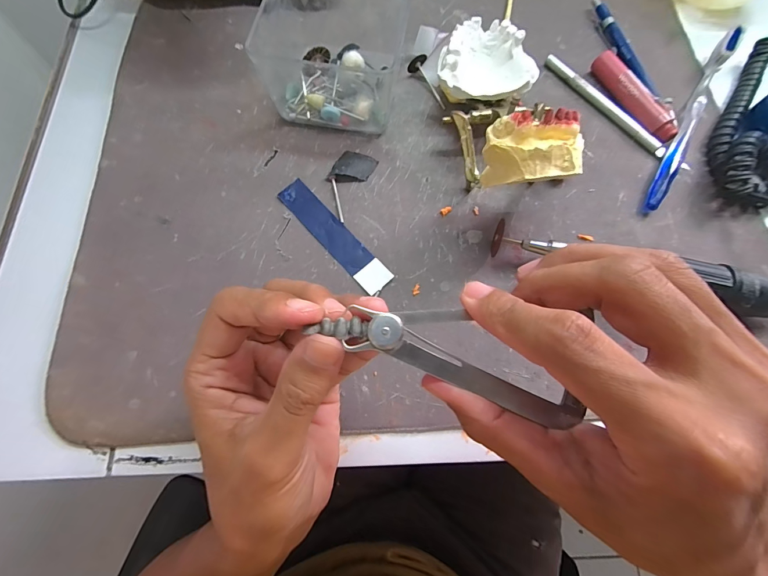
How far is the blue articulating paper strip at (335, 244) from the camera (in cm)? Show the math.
Edge pixels: (285, 188), (383, 287)
Physical size parallel to the image plane ≈ 9.8 cm
Apparent size = sqrt((383 - 285)^2 + (287 - 188)^2) = 139 px
Focal length ≈ 360 px
Depth = focal length * physical size / apparent size = 360 * 9.8 / 139 = 25.4 cm
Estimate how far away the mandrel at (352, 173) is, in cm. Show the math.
Edge pixels: (374, 158), (338, 220)
Physical size parallel to the image plane ≈ 5.2 cm
Apparent size = sqrt((374 - 338)^2 + (220 - 158)^2) = 72 px
Depth = focal length * physical size / apparent size = 360 * 5.2 / 72 = 26.0 cm
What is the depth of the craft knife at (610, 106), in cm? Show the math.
Edge pixels: (546, 57), (662, 153)
Physical size parallel to the image plane ≈ 12.0 cm
Apparent size = sqrt((662 - 546)^2 + (153 - 57)^2) = 151 px
Depth = focal length * physical size / apparent size = 360 * 12.0 / 151 = 28.6 cm
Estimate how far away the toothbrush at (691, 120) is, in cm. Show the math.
Edge pixels: (734, 28), (645, 216)
Physical size parallel to the image plane ≈ 15.8 cm
Apparent size = sqrt((734 - 645)^2 + (216 - 28)^2) = 208 px
Depth = focal length * physical size / apparent size = 360 * 15.8 / 208 = 27.3 cm
